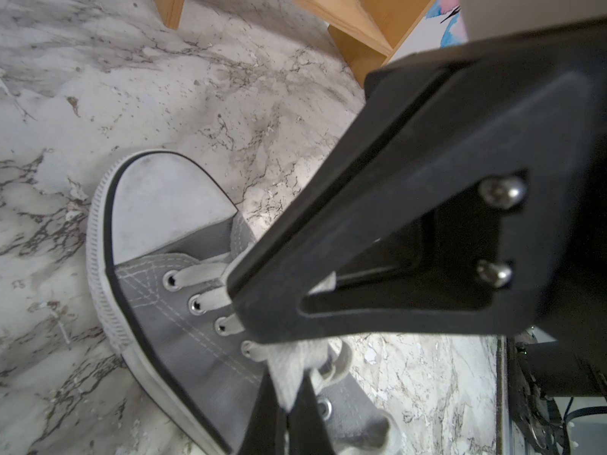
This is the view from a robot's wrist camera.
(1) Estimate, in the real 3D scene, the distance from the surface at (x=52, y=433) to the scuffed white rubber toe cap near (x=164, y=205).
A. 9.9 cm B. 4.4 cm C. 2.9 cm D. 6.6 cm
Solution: A.
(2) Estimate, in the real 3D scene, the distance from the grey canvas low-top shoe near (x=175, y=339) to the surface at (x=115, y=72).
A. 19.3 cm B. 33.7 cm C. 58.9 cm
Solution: A.
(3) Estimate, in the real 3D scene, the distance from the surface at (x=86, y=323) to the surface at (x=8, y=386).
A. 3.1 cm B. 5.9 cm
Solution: A.
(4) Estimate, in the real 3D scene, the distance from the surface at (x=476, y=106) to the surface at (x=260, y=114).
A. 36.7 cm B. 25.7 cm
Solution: B.
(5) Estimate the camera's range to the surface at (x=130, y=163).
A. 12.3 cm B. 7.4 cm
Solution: A.
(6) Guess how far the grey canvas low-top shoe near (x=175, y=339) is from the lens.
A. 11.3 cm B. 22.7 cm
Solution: A.
